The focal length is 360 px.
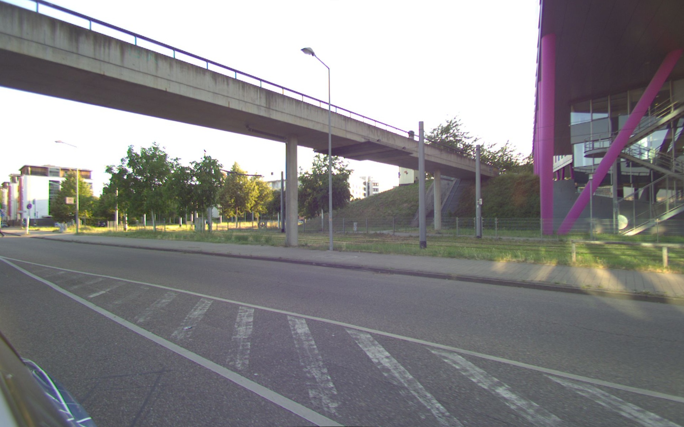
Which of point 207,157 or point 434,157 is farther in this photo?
point 434,157

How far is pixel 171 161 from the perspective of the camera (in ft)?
105

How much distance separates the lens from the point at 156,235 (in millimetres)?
30986

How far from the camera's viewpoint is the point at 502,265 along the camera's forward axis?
1122cm

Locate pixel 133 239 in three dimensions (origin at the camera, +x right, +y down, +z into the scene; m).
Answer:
(-15.31, 1.97, 26.77)

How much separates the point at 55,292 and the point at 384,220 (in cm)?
3620

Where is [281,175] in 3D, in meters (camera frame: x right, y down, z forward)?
(-5.73, -3.67, 36.69)

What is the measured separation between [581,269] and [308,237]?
24.1 metres

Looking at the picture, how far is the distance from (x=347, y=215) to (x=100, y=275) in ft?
124

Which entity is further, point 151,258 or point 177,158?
point 177,158

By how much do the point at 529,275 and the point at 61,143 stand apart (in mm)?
39841

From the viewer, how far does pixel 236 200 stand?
185 ft

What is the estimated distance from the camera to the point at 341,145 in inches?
860

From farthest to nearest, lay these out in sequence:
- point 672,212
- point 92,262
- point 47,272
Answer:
point 672,212 → point 92,262 → point 47,272

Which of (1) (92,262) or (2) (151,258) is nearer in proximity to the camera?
(1) (92,262)

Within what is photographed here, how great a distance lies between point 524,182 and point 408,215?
12.2 meters

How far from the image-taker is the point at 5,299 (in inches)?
261

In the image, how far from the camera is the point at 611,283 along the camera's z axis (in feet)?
27.0

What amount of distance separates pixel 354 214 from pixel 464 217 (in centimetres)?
1451

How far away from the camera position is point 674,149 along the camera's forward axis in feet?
88.3

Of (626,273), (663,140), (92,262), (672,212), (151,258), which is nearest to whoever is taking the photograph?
(626,273)

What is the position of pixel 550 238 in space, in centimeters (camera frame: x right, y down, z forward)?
(1399, 167, 2323)

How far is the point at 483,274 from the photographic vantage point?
31.8 feet
